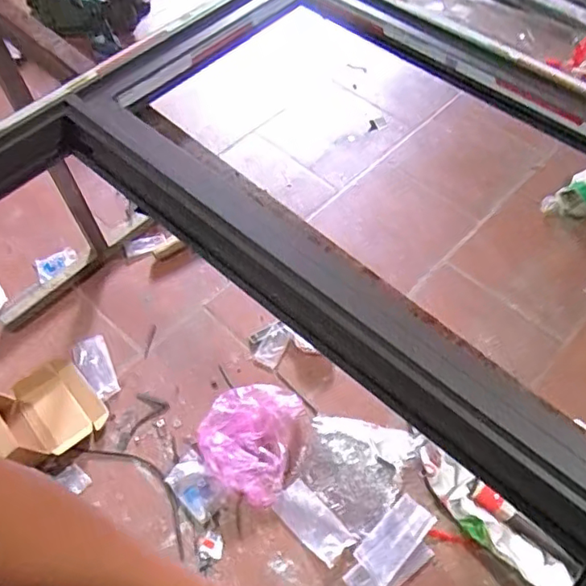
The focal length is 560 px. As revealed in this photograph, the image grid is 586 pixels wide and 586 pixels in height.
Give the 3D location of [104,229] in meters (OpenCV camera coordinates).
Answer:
(-0.557, -0.189, 1.654)

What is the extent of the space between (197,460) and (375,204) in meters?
0.970

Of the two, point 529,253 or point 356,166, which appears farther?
point 356,166

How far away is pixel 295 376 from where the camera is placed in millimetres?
1452

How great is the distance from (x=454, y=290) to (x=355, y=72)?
3.088ft

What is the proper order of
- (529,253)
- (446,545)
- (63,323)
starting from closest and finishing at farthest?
1. (446,545)
2. (63,323)
3. (529,253)

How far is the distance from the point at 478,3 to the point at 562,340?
1.664 m

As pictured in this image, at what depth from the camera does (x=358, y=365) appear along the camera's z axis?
0.578m

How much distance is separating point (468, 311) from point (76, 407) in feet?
3.533

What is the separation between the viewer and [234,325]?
60.29 inches

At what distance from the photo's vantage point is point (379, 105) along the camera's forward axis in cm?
207.6

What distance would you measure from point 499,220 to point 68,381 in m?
1.345

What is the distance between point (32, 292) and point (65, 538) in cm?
130.7

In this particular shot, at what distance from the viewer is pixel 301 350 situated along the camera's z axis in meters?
1.472

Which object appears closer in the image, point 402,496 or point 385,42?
point 385,42

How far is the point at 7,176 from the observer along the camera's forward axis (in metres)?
0.673

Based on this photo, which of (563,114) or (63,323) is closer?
(563,114)

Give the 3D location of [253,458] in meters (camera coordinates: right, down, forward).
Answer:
(-0.093, 0.386, 1.310)

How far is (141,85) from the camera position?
0.747m

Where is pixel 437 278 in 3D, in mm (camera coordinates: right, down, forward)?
(424, -44, 1646)

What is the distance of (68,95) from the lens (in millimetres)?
698

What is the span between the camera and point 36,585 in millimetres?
377

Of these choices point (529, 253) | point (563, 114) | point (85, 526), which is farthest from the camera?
point (529, 253)
